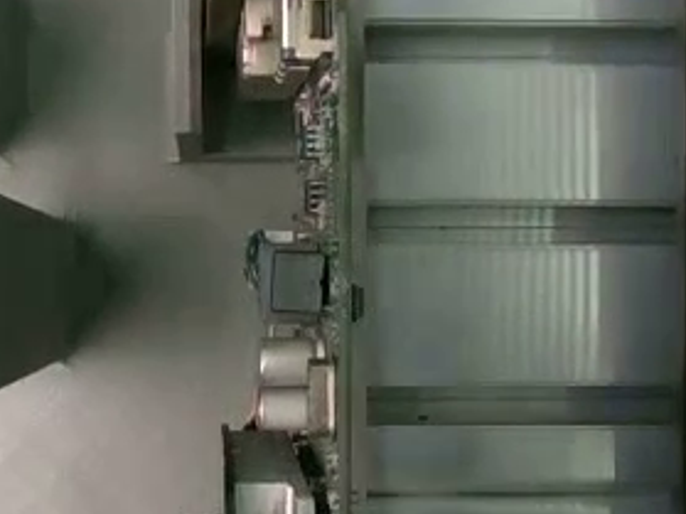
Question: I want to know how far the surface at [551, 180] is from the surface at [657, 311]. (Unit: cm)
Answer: Estimated: 3.7cm.

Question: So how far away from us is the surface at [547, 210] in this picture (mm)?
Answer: Somewhere near 221mm.

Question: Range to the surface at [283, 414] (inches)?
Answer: Maybe 5.7in.

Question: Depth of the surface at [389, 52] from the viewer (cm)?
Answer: Estimated at 21.7cm.

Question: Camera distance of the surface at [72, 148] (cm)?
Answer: Roughly 20.2cm.

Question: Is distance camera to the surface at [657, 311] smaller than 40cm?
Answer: Yes

